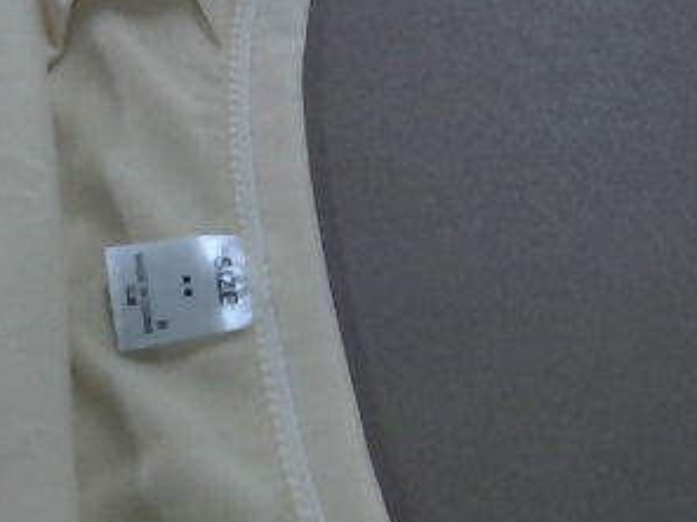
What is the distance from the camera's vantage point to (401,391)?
20.0cm

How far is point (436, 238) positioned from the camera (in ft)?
0.699

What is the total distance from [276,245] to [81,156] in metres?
0.045

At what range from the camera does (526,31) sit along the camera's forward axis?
0.765 feet

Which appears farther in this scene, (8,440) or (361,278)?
(361,278)

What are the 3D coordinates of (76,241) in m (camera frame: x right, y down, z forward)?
(-0.052, -0.004, 0.207)

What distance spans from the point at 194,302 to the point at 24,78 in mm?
64

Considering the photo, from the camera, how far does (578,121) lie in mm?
224

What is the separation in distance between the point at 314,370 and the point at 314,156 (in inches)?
1.93

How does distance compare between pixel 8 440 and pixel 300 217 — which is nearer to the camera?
pixel 8 440

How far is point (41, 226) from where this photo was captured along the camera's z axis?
0.679 ft

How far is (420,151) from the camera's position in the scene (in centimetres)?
22.1

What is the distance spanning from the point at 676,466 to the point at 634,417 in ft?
0.037

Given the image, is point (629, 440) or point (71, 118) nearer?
point (629, 440)

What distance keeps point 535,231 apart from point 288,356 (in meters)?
0.055

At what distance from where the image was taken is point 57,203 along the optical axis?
0.691ft

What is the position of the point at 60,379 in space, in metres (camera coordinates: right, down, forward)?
(-0.052, 0.021, 0.192)

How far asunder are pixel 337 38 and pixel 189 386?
85 millimetres

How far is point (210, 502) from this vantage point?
18.4cm

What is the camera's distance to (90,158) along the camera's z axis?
0.709 ft

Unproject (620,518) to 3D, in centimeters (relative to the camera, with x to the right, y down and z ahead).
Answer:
(4.7, 4.5, 18.9)
